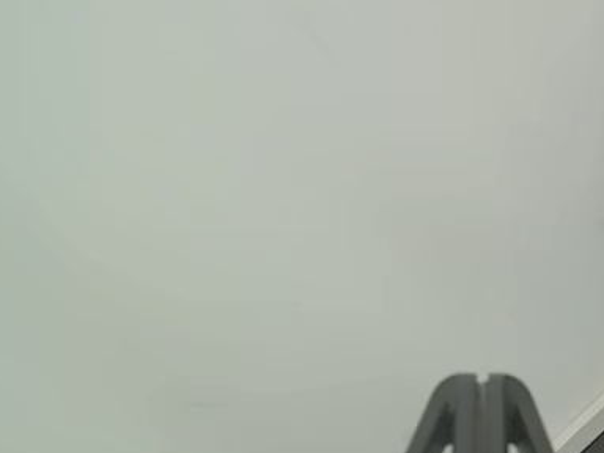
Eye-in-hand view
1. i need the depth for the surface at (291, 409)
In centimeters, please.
Close to 69.7 cm.
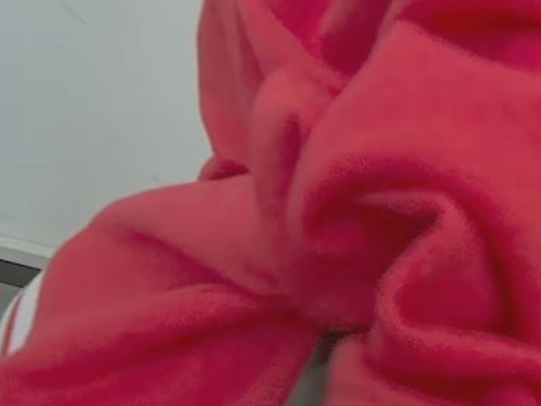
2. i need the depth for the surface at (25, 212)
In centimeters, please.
Close to 81.0 cm.
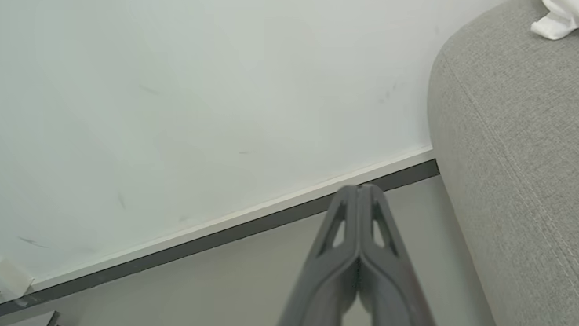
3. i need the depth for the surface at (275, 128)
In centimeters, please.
Close to 69.3 cm.
